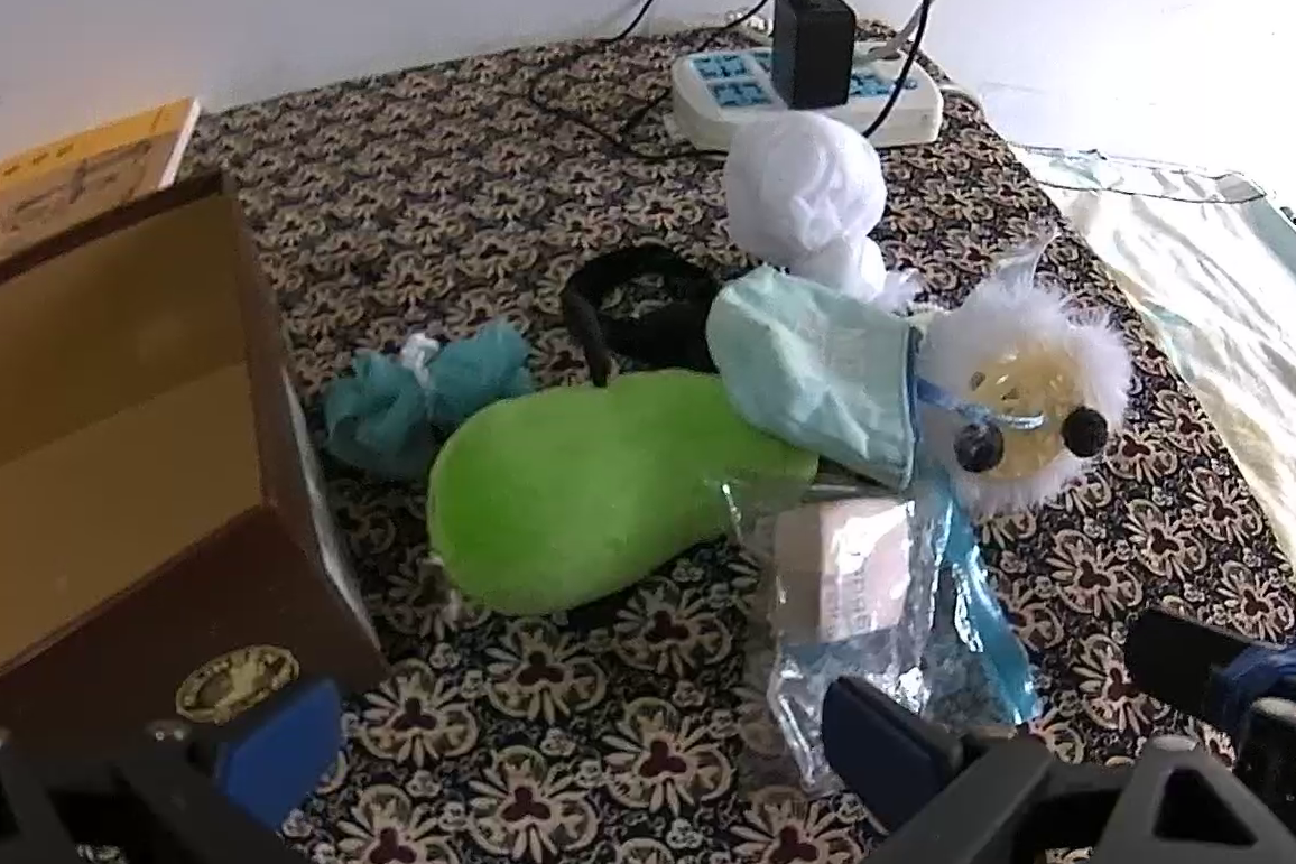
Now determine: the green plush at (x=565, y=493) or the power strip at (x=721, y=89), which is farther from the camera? I think the power strip.
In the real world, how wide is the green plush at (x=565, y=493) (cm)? Probably around 6.7 cm.
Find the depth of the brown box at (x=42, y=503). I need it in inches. 13.4 in.
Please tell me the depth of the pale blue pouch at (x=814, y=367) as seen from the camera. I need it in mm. That's 270 mm.
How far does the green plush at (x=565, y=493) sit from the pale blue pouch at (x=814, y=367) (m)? The distance is about 0.093 m.
